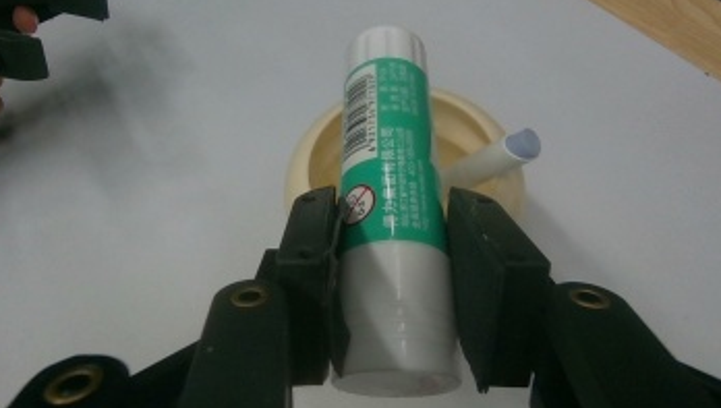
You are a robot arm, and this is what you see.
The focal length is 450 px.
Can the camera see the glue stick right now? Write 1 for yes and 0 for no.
1

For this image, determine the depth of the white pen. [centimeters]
16.8cm.

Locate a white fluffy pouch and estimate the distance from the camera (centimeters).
White fluffy pouch not found.

